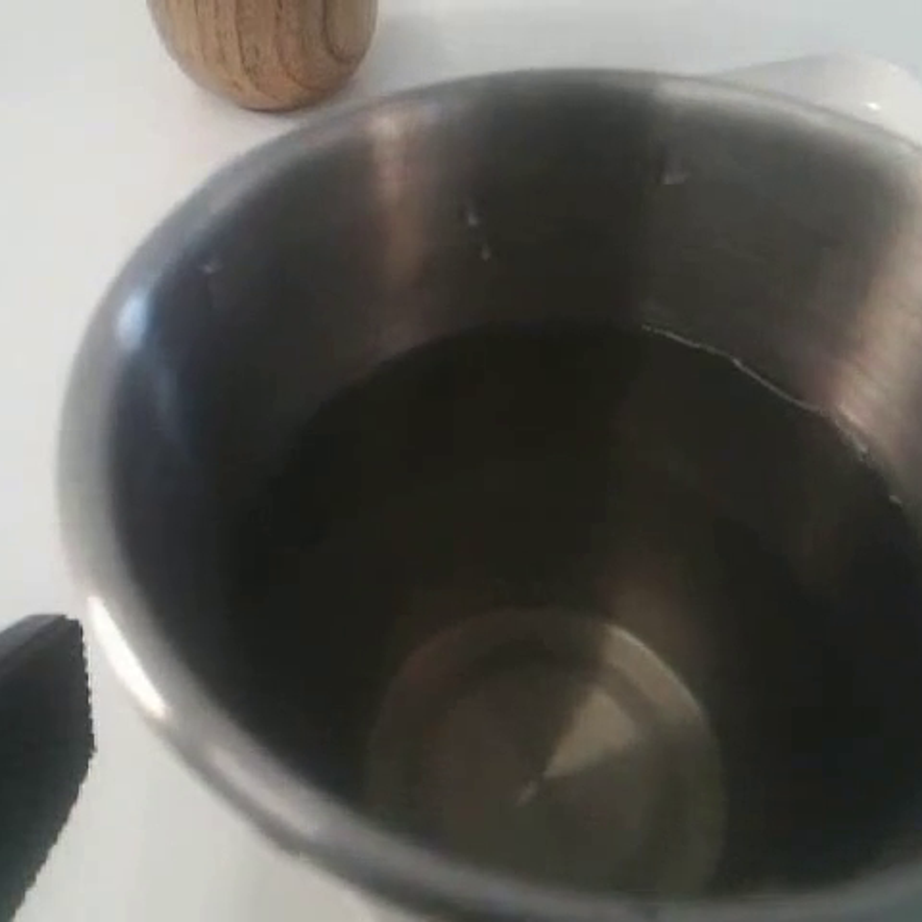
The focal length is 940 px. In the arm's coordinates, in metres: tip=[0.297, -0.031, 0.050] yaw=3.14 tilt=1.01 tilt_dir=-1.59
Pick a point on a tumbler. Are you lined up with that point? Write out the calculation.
Tumbler: at (609, 248)
Where the gripper would land, going straight down: (453, 787)
Gap right in the image ≈ 0.017 m
Gap up in the image ≈ 0.041 m
Image right, in the arm's axes = (cos(yaw), sin(yaw)) = (cos(3.14), sin(3.14)) = (-1.000, 0.002)
Image up, in the arm's axes = (-sin(yaw), cos(yaw)) = (-0.002, -1.000)
Move = gap right · image right + gap up · image up = 0.017 · (-1.000, 0.002) + 0.041 · (-0.002, -1.000) = (-0.017, -0.041) m
Target = tip + move = (0.297, -0.031) + (-0.017, -0.041) = (0.280, -0.072) m
Length of the move = √((-0.017)² + (-0.041)²) = 0.044 m
Lined up (within 0.02 m)? 0.044 ≥ 0.02, so no
